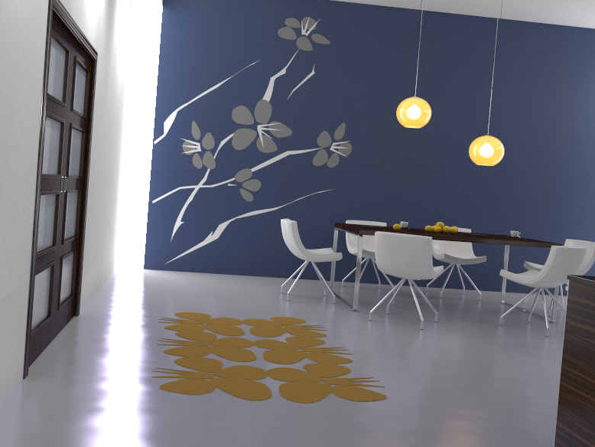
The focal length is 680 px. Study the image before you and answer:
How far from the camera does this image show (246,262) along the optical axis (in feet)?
27.7

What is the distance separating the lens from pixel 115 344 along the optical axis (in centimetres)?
447

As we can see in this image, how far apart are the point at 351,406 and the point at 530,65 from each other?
662 cm

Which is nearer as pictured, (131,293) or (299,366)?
(299,366)

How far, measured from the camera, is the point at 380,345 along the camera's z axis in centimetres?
514

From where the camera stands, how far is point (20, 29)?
295cm

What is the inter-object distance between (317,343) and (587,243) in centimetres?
393

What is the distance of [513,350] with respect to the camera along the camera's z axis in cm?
537

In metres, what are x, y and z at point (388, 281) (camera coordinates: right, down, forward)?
(1.15, 0.73, 8.74)

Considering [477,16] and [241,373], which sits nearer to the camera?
[241,373]

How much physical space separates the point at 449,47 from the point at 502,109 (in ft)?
3.45

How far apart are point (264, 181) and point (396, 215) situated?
1746 millimetres

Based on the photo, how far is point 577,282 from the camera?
274 cm

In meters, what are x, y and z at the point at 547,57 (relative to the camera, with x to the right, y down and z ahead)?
(3.23, -2.14, 8.89)

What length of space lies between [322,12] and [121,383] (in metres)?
6.03

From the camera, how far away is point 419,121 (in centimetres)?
696

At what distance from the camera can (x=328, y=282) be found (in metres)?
8.52

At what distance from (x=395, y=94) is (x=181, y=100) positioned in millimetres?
2680

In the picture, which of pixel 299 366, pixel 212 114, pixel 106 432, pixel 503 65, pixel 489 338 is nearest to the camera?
pixel 106 432

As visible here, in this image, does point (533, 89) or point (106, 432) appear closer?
point (106, 432)

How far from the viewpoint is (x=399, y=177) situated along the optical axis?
8.68 meters

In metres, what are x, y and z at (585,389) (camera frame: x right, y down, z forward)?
(1.09, 0.63, 2.65)

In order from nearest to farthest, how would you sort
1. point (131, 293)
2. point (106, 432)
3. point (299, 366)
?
point (106, 432), point (299, 366), point (131, 293)
